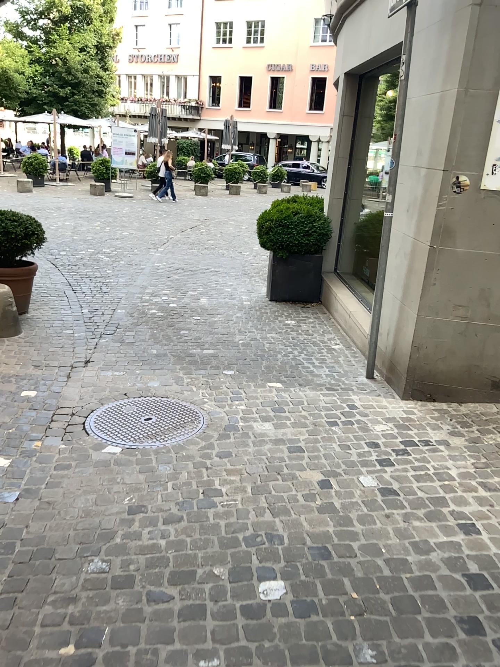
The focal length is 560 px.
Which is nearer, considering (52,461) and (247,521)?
(247,521)

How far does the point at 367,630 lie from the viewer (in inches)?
73.1

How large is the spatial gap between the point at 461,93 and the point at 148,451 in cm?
275

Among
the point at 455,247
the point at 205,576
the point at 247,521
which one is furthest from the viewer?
the point at 455,247

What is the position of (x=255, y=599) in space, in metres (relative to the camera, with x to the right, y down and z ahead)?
(0.02, 0.96, 1.97)

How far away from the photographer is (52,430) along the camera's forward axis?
317cm

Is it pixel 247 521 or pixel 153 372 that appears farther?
pixel 153 372

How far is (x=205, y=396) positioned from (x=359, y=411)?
102cm

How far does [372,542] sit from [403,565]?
0.55 feet

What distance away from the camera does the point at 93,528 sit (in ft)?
7.63

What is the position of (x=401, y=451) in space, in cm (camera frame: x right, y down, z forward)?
(83, 68, 306)

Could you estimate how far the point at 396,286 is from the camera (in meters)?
3.95

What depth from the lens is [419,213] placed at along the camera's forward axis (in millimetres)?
3729

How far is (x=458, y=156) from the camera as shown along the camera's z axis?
3.40 meters

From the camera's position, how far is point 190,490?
8.66ft

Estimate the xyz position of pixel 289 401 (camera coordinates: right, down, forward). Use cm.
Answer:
(27, 50, 372)

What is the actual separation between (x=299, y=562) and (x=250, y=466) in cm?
76

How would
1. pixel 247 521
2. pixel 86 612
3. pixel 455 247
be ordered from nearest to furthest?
pixel 86 612
pixel 247 521
pixel 455 247

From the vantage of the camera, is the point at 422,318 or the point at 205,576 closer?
the point at 205,576

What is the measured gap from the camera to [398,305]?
153 inches

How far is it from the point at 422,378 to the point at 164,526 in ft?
7.25

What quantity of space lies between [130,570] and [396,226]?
2922mm

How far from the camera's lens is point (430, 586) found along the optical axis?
2.05 m
